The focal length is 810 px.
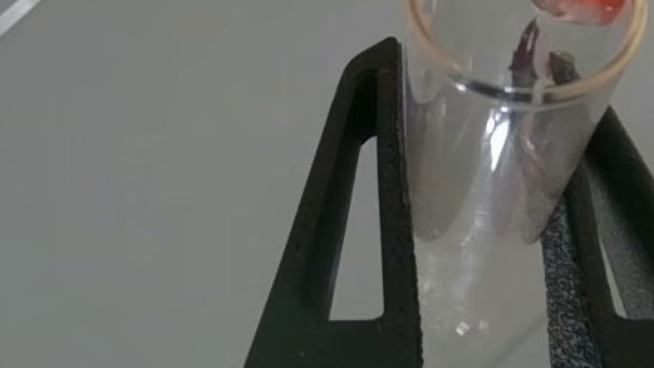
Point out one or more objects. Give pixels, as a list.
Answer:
- tube (502, 156)

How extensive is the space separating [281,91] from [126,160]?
3.99 inches

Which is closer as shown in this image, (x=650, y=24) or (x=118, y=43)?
(x=118, y=43)

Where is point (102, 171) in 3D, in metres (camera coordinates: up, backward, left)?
(0.009, -0.499, 0.133)

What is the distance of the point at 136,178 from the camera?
505mm

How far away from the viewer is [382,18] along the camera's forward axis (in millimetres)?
490

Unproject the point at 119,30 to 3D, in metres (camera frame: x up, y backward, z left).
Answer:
(0.087, -0.460, 0.115)

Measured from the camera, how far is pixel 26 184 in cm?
49.4

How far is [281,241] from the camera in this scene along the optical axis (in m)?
0.542

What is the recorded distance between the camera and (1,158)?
48.3cm

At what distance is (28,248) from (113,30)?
148 mm

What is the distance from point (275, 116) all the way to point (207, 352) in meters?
0.175

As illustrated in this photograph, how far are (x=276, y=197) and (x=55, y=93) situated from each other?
0.482 feet

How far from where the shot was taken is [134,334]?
555 mm

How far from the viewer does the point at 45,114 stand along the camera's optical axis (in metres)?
0.476

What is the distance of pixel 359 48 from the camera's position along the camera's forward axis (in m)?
0.495
